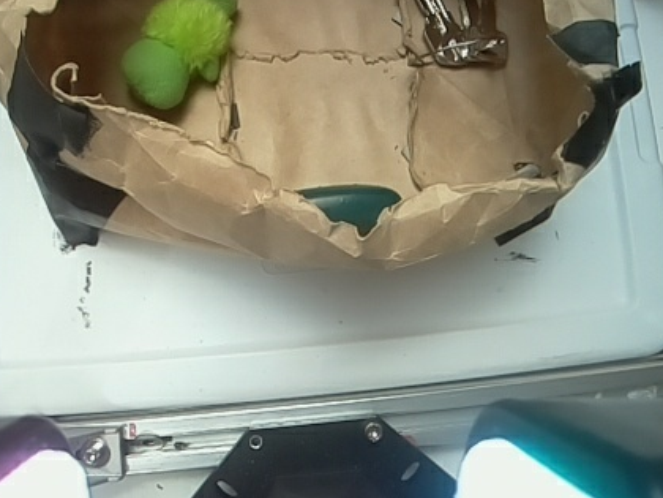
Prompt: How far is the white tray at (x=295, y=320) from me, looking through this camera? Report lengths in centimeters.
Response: 27.8 centimeters

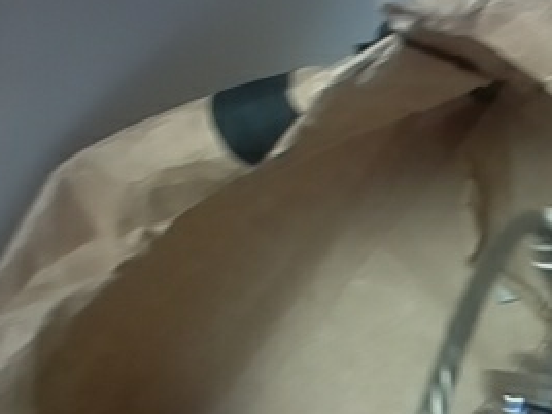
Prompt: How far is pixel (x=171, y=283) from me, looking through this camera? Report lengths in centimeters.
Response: 22.0 centimeters

